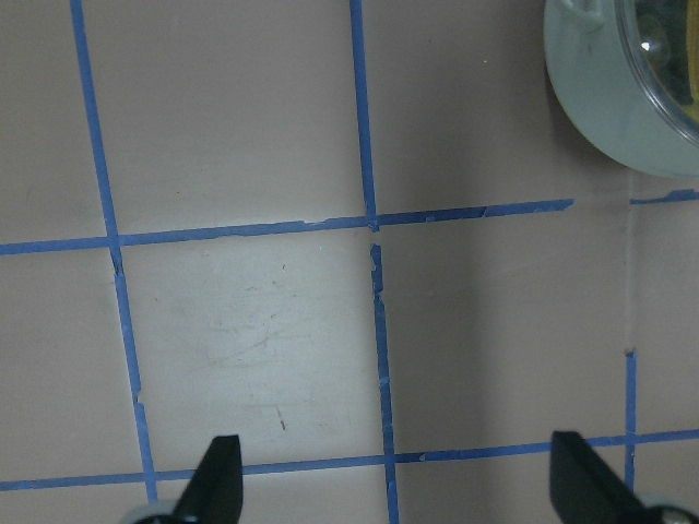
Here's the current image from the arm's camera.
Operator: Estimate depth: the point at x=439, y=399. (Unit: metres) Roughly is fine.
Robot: It's about 0.50 m away.
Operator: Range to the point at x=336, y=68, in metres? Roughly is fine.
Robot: Depth: 0.44 m.
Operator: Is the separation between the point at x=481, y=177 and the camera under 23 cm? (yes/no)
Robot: No.
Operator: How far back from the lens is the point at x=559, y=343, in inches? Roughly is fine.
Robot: Depth: 19 in.
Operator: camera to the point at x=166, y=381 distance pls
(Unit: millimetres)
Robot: Close to 497 mm.
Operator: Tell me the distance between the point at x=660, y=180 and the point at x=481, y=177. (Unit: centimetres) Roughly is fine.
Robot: My estimate is 16 cm.
